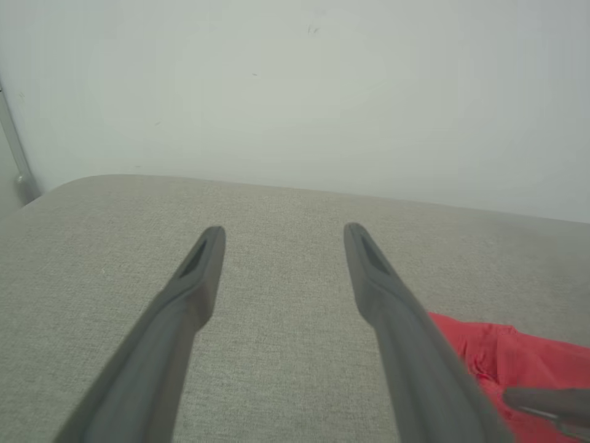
[request] How far into the scene is the point at <235, 321>, counting from the camera (millimetres)? Number only.
[reply] 274
[request] Can you tell how far the point at <11, 424> is from the camera (millimetres)? Number only.
[reply] 195
[request] Which of the two, the point at <27, 350> or the point at <385, 226>, is further from the camera?
[reply] point at <385, 226>
[request] Find the depth of the point at <399, 141>. (in millimetres) Number only.
[reply] 669
